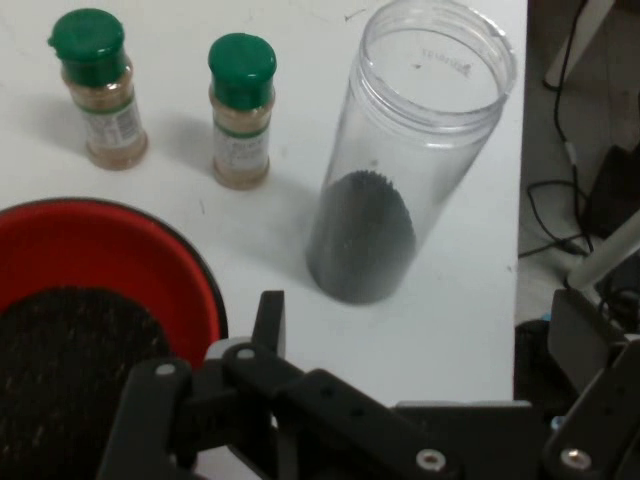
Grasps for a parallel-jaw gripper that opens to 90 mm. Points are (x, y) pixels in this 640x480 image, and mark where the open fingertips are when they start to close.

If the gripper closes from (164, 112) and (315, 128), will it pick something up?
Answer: No

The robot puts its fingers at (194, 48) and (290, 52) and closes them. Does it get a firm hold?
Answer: No

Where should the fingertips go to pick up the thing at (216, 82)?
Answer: [[191, 93], [292, 98]]

